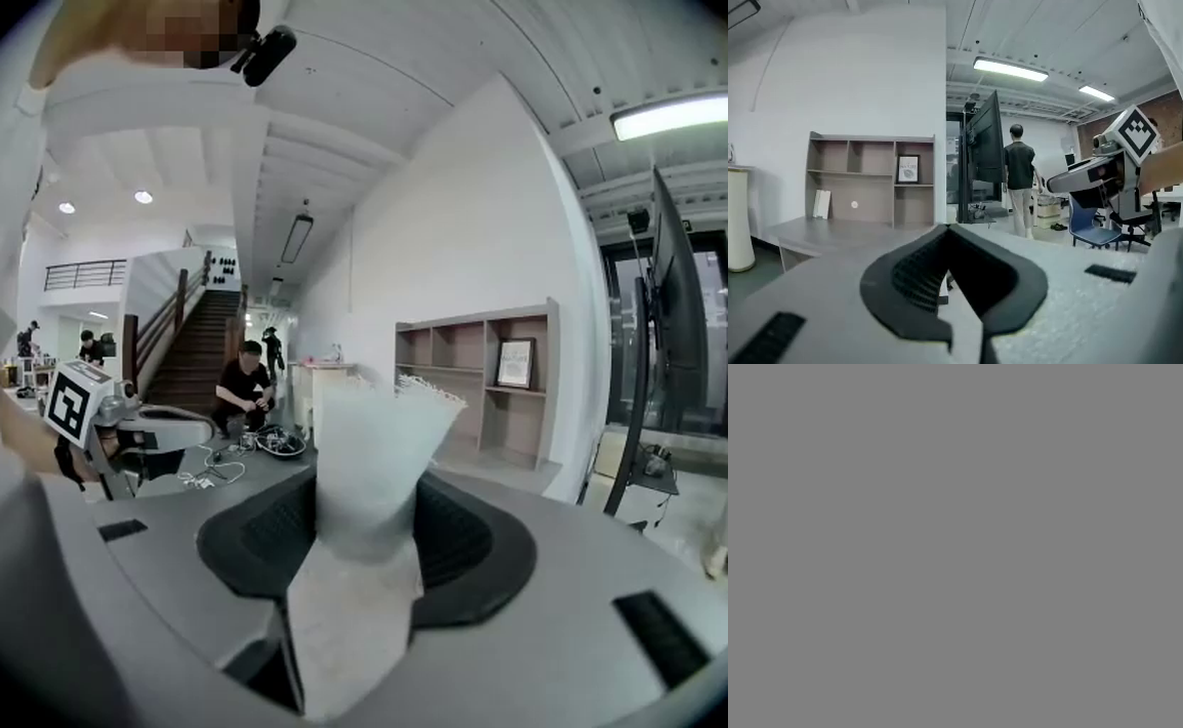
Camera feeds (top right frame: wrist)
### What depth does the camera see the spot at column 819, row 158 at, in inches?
Roughly 35.7 inches.

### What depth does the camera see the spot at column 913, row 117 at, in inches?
Roughly 41.5 inches.

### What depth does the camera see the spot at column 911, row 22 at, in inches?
Roughly 38.9 inches.

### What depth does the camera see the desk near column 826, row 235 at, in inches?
Roughly 26.5 inches.

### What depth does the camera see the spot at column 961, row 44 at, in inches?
Roughly 68.5 inches.

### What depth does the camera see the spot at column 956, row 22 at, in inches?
Roughly 51.8 inches.

